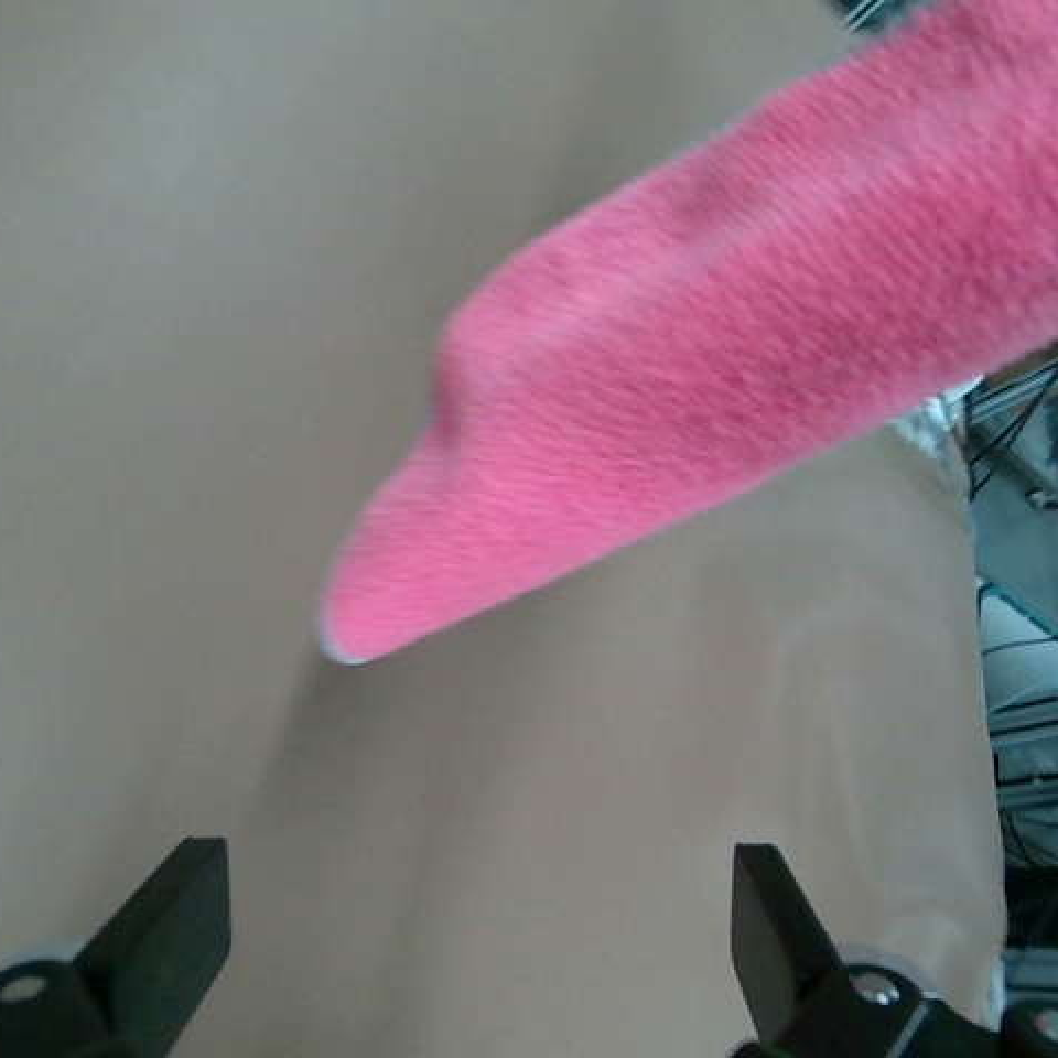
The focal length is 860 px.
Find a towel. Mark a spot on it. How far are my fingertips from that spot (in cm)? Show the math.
Where the fingertips would meet: at (484, 861), depth ≈ 16.4 cm
Towel: at (772, 329), depth ≈ 19.4 cm
Ahead = object depth − fingertip depth = 19.4 − 16.4 = 3.0 cm
Right of the fingertips ≈ 6.4 cm
Down from the fingertips ≈ -11.0 cm
Total distance = √(ahead² + right² + down²) = √(3.0² + 6.4² + (-11.0)²) = 13.1 cm
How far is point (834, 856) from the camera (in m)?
0.626
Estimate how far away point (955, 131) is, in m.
0.171
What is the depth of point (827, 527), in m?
0.779
